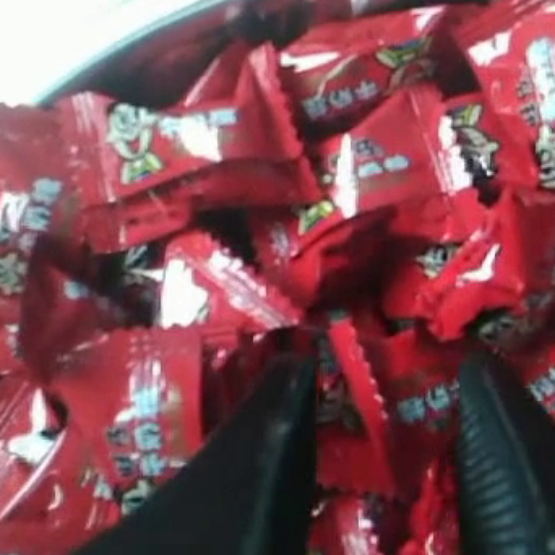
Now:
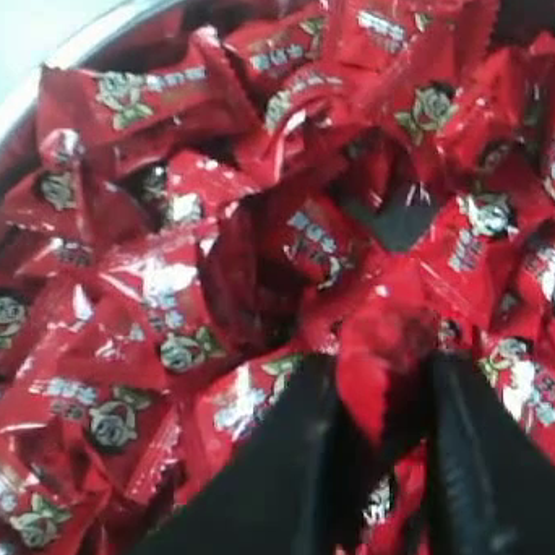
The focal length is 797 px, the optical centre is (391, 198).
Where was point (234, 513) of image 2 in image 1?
on the gripper
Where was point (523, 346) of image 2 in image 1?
out of view
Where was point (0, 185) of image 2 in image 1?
out of view
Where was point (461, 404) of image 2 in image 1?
on the gripper
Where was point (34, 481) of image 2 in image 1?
out of view
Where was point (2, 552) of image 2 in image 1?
out of view
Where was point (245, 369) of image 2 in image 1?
out of view
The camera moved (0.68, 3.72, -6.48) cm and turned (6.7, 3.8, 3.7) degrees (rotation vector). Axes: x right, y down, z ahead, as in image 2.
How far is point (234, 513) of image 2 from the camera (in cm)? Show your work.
Same point in image 1: it moves with the camera, so can't triangulate
Estimated depth ≈ 7.5 cm
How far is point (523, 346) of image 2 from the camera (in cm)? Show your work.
Same point in image 1: out of view, so can't triangulate
Estimated depth ≈ 19.5 cm
